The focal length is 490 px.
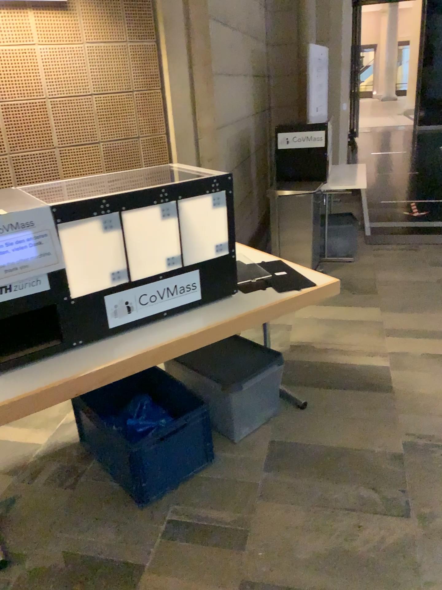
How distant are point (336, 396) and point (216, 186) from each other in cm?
137

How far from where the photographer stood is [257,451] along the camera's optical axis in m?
2.26

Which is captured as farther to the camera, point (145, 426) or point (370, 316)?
point (370, 316)

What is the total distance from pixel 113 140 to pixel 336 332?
185 cm

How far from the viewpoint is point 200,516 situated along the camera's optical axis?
6.36ft

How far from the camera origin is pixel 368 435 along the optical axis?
231 centimetres

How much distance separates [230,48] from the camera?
170 inches

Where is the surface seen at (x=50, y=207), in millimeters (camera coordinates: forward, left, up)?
(1572, 543, 260)

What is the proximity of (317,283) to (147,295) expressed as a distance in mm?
758

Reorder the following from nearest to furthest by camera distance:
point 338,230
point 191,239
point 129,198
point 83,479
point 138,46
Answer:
point 129,198
point 191,239
point 83,479
point 138,46
point 338,230

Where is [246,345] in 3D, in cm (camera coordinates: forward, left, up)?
(254, -14, -30)

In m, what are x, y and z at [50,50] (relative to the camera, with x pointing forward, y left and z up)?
(2.50, 0.86, 1.21)

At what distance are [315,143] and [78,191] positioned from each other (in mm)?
3004

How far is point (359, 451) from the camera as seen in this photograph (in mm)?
2213

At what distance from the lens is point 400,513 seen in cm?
188

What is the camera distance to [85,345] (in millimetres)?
1766

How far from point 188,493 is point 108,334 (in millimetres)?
787

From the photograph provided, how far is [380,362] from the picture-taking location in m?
2.90

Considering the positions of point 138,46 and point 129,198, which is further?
point 138,46

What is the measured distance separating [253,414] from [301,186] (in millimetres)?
2551

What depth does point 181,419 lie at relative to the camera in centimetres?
208

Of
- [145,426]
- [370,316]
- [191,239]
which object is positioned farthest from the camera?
[370,316]

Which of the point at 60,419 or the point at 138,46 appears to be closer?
the point at 60,419
